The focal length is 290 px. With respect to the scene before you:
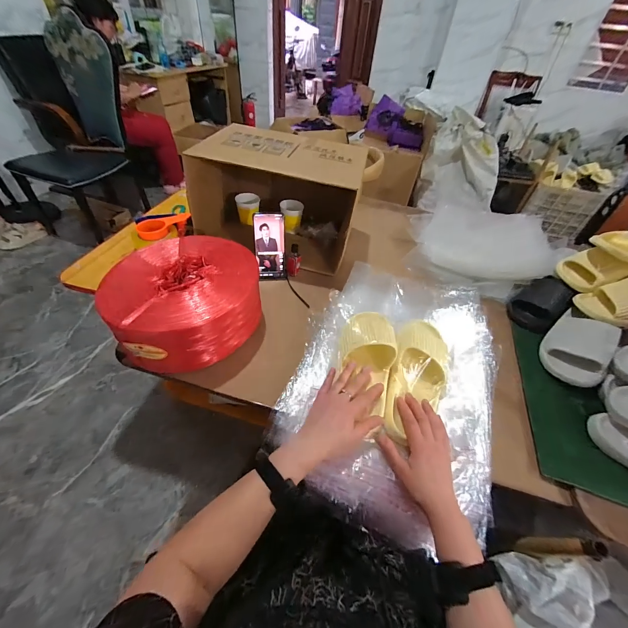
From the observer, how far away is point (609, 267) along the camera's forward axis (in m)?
0.668

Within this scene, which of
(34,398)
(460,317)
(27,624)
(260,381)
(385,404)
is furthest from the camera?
(34,398)

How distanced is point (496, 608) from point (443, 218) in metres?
1.091

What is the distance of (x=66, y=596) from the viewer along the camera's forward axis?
798 millimetres

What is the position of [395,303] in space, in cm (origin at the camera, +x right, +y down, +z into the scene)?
(18.9, -2.5, 65.9)

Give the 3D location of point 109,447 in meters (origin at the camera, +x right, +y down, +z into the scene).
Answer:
(-0.761, 0.496, 1.059)

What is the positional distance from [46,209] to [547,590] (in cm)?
267.5

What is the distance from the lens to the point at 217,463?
1.081m

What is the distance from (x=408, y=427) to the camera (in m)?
0.467

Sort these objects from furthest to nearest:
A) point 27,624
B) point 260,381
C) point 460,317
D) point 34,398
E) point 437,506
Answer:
point 34,398 > point 27,624 > point 460,317 > point 260,381 > point 437,506

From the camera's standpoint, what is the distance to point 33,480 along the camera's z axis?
970 millimetres

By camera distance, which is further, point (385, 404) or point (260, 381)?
point (260, 381)

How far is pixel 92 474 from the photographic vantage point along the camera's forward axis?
1.001 m

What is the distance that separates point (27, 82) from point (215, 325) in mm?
2556

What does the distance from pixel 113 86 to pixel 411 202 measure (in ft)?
7.585

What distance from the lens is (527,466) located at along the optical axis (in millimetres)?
491

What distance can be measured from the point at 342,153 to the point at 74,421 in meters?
1.366

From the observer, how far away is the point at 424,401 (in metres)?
0.507

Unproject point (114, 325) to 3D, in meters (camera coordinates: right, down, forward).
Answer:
(-0.319, 0.018, 0.457)

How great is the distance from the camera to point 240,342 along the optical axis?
1.984 ft

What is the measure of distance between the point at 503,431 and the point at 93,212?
2.240 m

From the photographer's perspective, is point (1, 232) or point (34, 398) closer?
point (34, 398)

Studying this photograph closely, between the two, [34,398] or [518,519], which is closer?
[518,519]
